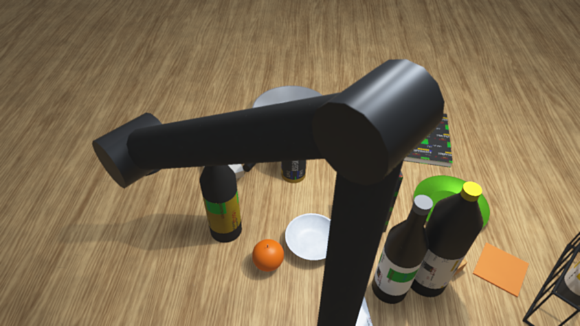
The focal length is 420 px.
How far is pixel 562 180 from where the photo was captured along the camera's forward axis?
113.0 centimetres

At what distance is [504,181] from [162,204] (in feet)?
2.97

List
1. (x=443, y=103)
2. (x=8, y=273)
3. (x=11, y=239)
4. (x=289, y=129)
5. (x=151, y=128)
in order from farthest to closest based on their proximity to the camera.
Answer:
(x=11, y=239) > (x=8, y=273) > (x=151, y=128) > (x=289, y=129) > (x=443, y=103)

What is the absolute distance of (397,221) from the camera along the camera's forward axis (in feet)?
3.37

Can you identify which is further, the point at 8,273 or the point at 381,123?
the point at 8,273

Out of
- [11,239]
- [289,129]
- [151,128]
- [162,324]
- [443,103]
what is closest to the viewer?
[443,103]

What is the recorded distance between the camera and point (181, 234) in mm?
993

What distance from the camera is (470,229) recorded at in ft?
2.36

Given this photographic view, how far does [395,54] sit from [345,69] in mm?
219

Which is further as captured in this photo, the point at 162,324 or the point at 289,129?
the point at 162,324

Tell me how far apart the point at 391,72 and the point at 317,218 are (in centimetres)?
73.9

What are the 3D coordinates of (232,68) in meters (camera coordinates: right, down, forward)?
(-0.202, -0.331, 1.467)

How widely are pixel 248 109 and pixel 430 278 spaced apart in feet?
2.09

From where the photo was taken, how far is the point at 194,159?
408 mm

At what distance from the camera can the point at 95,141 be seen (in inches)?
18.55

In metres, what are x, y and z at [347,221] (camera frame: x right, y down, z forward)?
(0.049, 0.050, 0.357)

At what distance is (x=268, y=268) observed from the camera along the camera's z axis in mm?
893

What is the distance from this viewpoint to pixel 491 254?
962 millimetres

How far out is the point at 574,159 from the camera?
3.892 feet

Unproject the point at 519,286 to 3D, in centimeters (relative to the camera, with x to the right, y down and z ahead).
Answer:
(50.0, 27.0, 90.8)

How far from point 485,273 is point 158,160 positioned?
793mm

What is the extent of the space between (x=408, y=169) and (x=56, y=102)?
1101 mm

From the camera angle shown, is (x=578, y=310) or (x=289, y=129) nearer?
(x=289, y=129)
